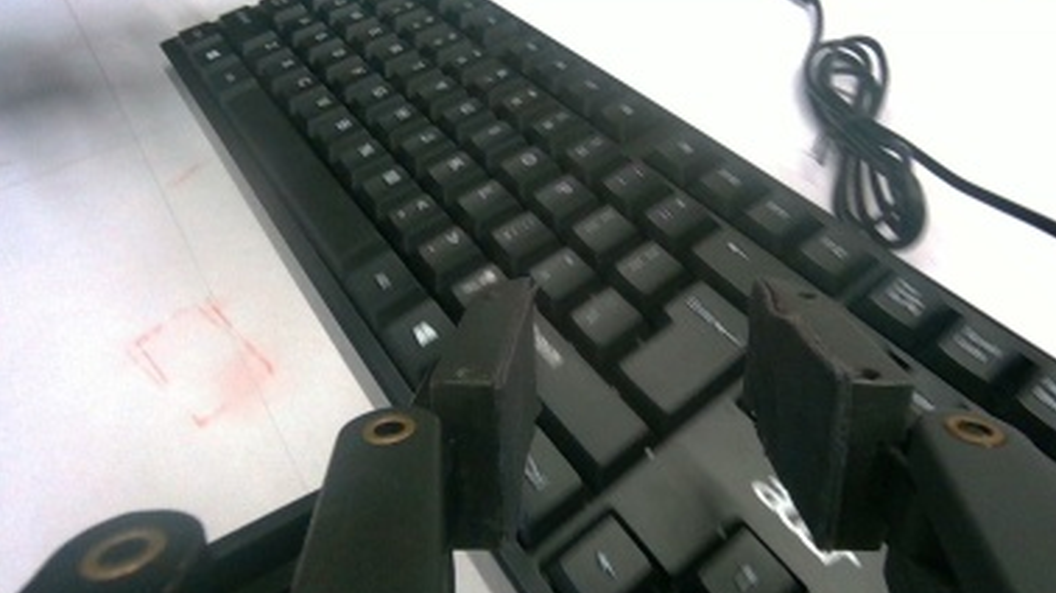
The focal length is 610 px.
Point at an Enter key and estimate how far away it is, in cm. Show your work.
Pixel: (685, 362)
Edge pixels: (664, 329), (714, 392)
Apparent span = √((714 - 664)² + (392 - 329)²) = 80 px
Actual span ≈ 2.0 cm
Distance = focal length · actual span / apparent span = 610 · 2.0 / 80 = 15.2 cm
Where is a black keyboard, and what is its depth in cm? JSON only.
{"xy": [459, 163], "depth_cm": 19.5}
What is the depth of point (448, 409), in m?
0.072
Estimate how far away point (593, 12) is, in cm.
29.6
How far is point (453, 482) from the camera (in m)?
0.072
